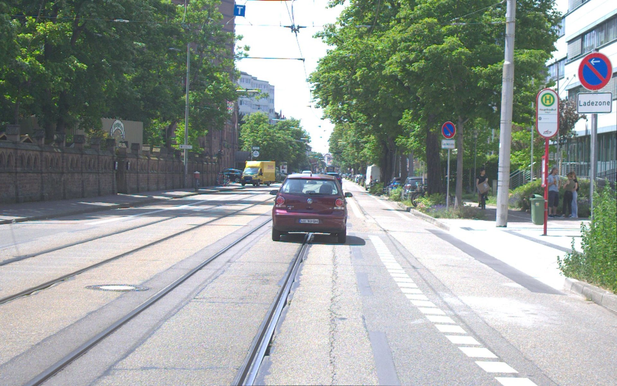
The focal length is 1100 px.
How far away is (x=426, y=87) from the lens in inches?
1664

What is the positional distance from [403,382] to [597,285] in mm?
8206

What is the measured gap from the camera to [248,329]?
10498mm

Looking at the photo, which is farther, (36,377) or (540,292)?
(540,292)

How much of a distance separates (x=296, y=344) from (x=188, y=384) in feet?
6.70

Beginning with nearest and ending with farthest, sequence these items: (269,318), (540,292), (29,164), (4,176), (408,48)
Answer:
(269,318)
(540,292)
(4,176)
(29,164)
(408,48)

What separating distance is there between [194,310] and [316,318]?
1.30 meters

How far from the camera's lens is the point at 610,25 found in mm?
62102

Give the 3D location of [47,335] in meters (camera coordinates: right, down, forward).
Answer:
(-2.31, 1.29, 9.82)

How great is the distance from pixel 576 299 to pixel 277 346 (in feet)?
20.6

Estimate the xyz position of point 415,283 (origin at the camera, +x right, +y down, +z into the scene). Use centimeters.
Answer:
(152, 131, 1546)

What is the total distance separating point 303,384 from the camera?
795 centimetres

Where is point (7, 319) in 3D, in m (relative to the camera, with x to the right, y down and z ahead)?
(-2.93, 1.27, 10.80)

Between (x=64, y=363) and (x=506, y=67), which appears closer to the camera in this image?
(x=64, y=363)

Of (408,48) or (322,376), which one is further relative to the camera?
(408,48)

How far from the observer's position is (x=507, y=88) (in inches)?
1491

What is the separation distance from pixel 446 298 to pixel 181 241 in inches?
398

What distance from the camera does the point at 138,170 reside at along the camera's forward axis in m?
61.8

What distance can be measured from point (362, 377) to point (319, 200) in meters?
14.8

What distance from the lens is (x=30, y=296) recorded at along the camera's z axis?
1278cm

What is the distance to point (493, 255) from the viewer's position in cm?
2245

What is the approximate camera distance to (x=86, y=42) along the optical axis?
57202 millimetres

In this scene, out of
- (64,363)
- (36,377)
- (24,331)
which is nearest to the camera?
(36,377)
